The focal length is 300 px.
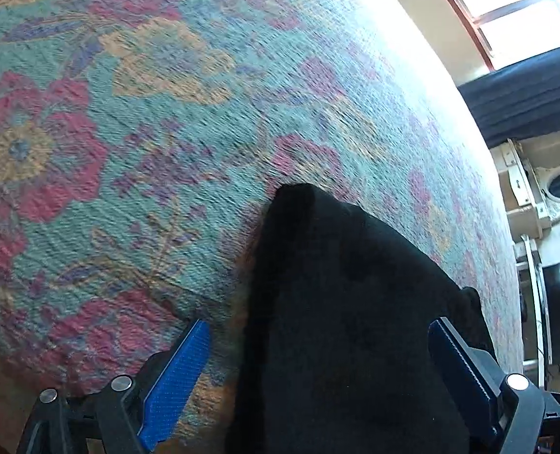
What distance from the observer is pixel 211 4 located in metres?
0.178

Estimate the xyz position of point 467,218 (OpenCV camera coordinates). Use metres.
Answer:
(0.355, -0.021, 0.487)

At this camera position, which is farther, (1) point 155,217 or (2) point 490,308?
(2) point 490,308

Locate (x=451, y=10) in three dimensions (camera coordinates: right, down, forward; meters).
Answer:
(1.497, -2.086, 1.885)

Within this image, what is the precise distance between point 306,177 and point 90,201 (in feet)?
0.434

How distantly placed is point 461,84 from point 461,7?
2.745 feet

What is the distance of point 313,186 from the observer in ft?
0.517

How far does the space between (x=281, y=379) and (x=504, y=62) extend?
344.2cm

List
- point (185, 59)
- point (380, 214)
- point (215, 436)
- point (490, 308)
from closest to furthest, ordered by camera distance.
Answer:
1. point (215, 436)
2. point (185, 59)
3. point (380, 214)
4. point (490, 308)

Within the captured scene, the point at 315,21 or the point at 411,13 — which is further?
the point at 411,13

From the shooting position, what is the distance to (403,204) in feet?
0.941

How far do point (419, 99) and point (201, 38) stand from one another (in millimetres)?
477

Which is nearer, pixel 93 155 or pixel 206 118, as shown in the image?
pixel 93 155

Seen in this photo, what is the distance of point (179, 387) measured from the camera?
0.083 metres

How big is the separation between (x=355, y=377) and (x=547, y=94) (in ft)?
11.240

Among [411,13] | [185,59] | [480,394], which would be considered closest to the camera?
[480,394]

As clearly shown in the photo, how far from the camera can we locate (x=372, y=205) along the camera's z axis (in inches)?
9.54

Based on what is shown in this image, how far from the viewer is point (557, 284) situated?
4.748 ft

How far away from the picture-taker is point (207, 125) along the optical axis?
0.149m

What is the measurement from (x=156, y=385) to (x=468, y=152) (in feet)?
3.122

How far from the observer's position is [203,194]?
13.6 cm

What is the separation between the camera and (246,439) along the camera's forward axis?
10.0 centimetres

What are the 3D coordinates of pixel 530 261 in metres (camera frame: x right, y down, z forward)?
(1.841, 0.235, 1.616)
